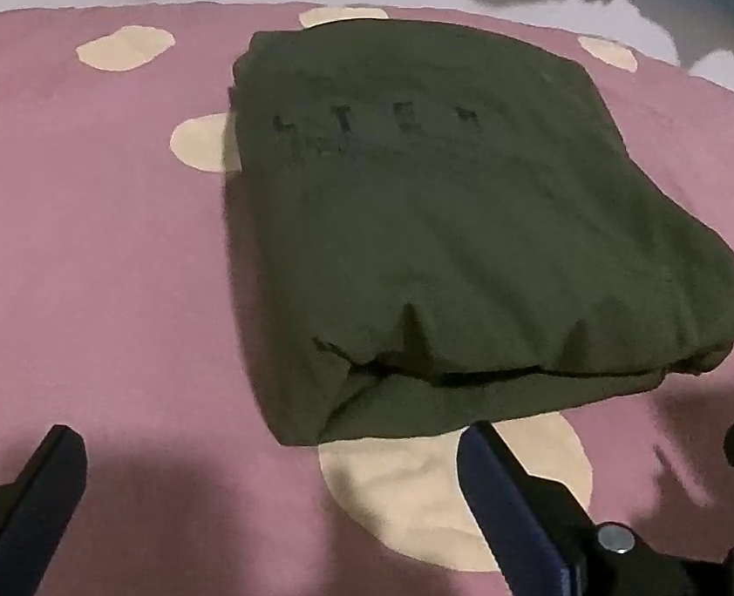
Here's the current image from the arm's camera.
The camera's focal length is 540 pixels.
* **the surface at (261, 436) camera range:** 18.7 centimetres
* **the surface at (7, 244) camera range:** 24.3 centimetres
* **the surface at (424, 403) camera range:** 19.9 centimetres
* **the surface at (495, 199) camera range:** 21.8 centimetres
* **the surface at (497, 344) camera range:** 17.8 centimetres
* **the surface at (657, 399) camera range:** 22.7 centimetres
